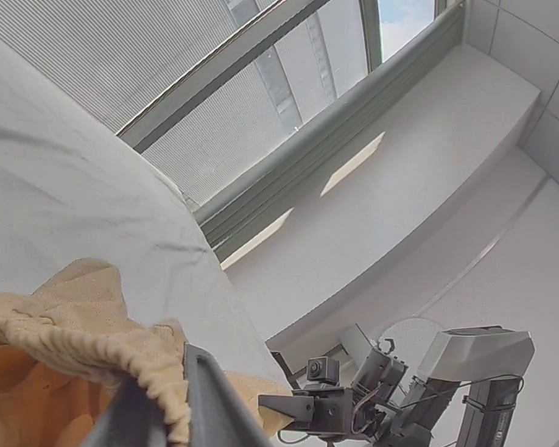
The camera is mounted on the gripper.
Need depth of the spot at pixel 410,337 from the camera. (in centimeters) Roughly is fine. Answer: 255 centimeters
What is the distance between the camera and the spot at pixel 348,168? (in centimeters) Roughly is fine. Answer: 236 centimeters
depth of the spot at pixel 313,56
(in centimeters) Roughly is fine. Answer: 172 centimeters
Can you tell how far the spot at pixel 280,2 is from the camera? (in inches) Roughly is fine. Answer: 56 inches
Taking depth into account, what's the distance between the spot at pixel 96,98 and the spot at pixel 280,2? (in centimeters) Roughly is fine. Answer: 105 centimeters
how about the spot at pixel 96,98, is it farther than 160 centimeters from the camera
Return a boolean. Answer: false
